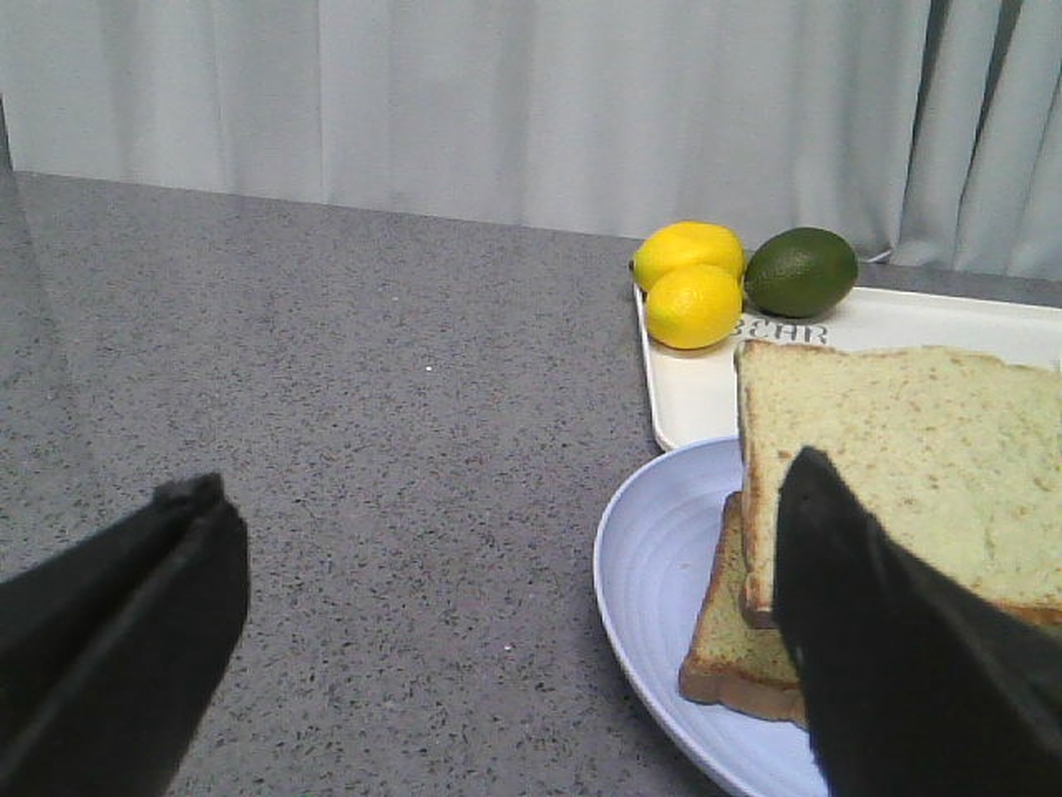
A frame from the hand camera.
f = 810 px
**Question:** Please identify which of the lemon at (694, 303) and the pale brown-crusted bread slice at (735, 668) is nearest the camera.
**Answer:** the pale brown-crusted bread slice

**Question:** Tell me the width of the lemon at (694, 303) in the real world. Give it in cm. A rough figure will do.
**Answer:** approximately 6cm

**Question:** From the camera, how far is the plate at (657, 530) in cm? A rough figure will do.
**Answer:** approximately 38cm

